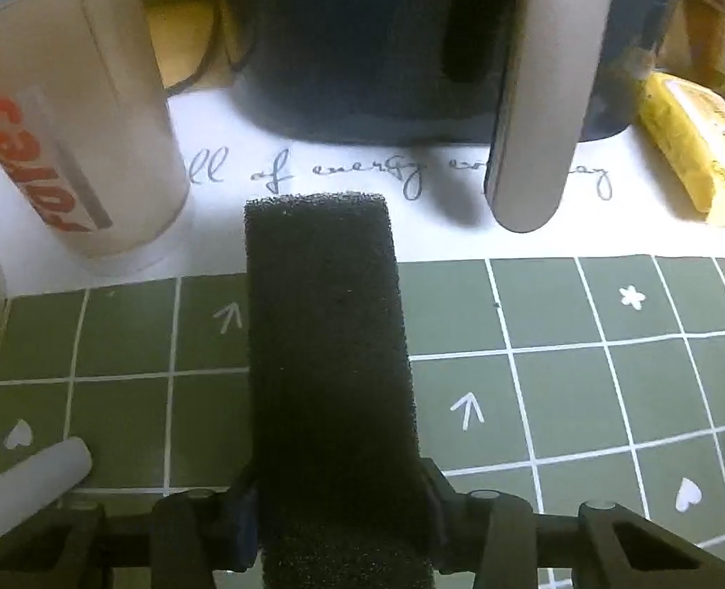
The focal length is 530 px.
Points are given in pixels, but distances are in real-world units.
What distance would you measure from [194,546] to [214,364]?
0.142 m

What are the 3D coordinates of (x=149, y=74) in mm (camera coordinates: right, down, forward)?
(-83, -90, 186)

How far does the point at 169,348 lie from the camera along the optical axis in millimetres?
216

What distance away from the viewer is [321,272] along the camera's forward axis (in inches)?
5.80

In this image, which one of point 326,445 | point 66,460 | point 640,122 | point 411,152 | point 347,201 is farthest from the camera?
point 640,122

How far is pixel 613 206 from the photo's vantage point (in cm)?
27.2

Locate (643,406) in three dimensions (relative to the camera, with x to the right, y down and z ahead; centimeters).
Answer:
(12.6, 4.7, 20.9)

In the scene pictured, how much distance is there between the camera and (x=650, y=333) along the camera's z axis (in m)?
0.229

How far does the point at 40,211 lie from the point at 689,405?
30.4cm

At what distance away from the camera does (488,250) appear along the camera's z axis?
0.250 m

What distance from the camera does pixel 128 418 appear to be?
0.651 feet

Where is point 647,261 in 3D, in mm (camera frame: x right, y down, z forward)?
(152, -21, 253)

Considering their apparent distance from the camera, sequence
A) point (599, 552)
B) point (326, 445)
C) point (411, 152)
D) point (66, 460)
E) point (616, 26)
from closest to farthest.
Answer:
point (599, 552) < point (326, 445) < point (66, 460) < point (616, 26) < point (411, 152)

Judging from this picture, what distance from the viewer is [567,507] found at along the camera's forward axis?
0.607 ft

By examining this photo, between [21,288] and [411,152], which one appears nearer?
[21,288]

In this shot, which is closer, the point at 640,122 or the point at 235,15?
the point at 235,15

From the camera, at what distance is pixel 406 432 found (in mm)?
128

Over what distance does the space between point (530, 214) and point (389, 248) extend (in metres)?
0.093

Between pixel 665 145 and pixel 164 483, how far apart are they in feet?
1.096

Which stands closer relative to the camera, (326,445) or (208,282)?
(326,445)

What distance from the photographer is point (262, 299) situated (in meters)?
0.145
